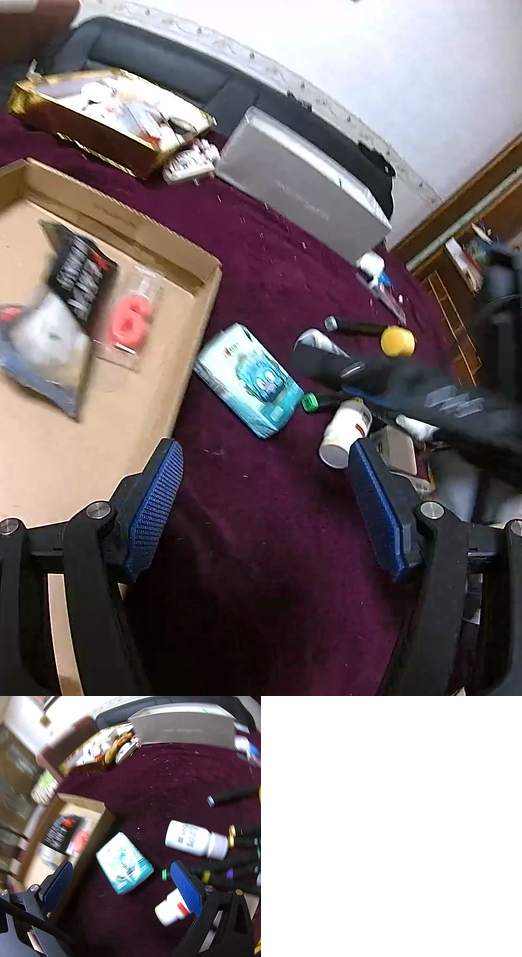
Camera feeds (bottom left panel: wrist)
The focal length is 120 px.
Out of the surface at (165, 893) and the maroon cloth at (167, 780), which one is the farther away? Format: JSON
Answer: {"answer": "maroon cloth at (167, 780)"}
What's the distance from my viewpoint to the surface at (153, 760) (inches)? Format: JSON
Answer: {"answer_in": 10.4}
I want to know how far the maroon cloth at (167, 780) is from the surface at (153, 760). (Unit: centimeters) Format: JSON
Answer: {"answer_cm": 8.4}
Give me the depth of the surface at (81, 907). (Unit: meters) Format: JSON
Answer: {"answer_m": 0.161}
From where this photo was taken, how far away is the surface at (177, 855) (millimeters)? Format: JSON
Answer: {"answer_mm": 152}
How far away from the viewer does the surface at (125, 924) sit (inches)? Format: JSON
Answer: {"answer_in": 5.1}
